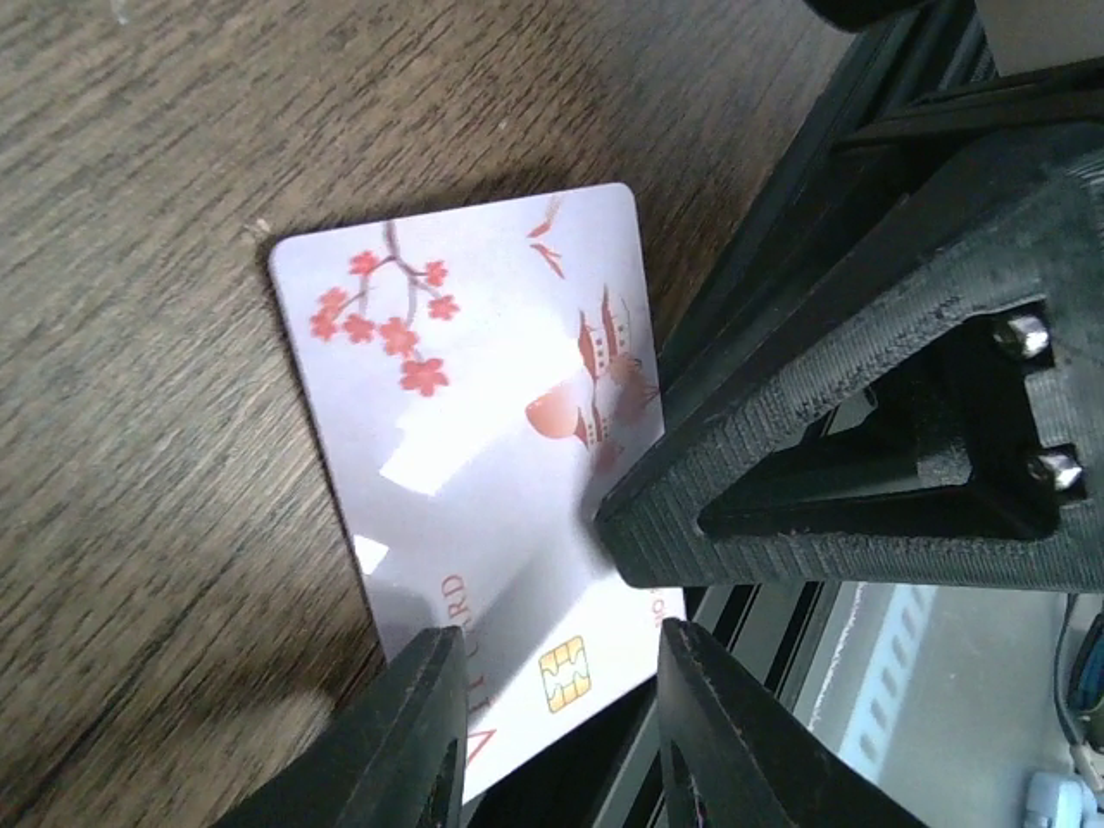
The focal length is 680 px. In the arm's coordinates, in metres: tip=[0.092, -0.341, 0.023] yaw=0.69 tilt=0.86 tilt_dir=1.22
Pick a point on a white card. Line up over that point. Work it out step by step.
White card: pixel (473, 340)
Where the gripper would land: (505, 643)
Gap right in the picture: about -0.009 m
Gap up in the picture: about 0.046 m
Picture right, in the arm's axes = (cos(yaw), sin(yaw)) = (cos(0.69), sin(0.69)) = (0.771, 0.637)
Picture up, in the arm's axes = (-sin(yaw), cos(yaw)) = (-0.637, 0.771)
Move = gap right * picture right + gap up * picture up = -0.009 * (0.771, 0.637) + 0.046 * (-0.637, 0.771) = (-0.036, 0.030) m
New position = tip + move = (0.092, -0.341) + (-0.036, 0.030) = (0.056, -0.311) m
Length of the move = sqrt((-0.036)^2 + 0.030^2) = 0.047 m
Already lined up (within 0.02 m)? 0.047 >= 0.02, so no
